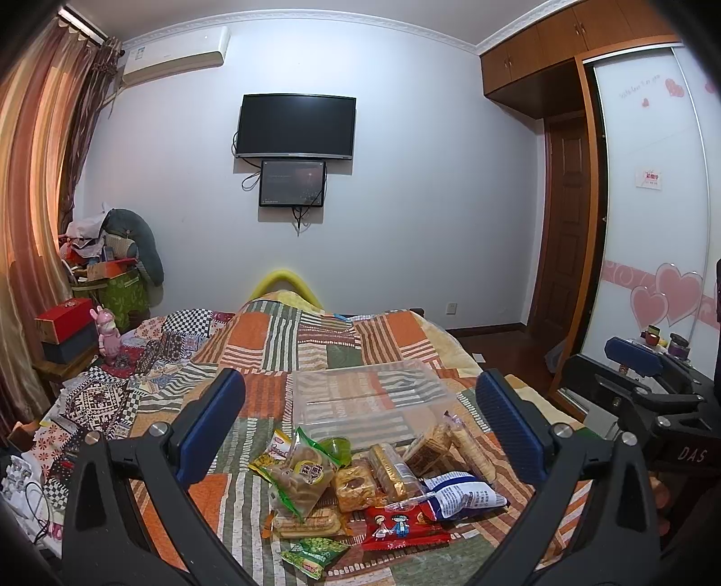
The television near [295, 126] is how far from the camera? I need it in feet. Reply in plain English.
Answer: About 4.7 ft from the camera.
Between the bed near [288, 347] and the surface at [492, 266], what's closest to the camera? Reply in plain English.
Answer: It's the bed near [288, 347].
I want to know how far the surface at [407, 189] is from the camera. I need it in feet. Reply in plain English.
Answer: It's about 5.8 ft away.
If you measured from the camera, would the surface at [330, 74] or the surface at [453, 316] be closer? Reply in plain English.
Answer: the surface at [330, 74]
Compare the depth of the surface at [550, 253] and the surface at [464, 460]; which is closer to the camera? Reply in plain English.
Answer: The surface at [464, 460] is nearer.
Estimate, in the real 3D scene, the distance from the television near [295, 126] to the bed near [288, 347]. I need it in feet. Reply in plain English.
Answer: Best guess: 4.4 ft.
camera to the surface at [556, 386] distance pls
I need it in feet. Reply in plain English.
Answer: 4.0 ft from the camera.
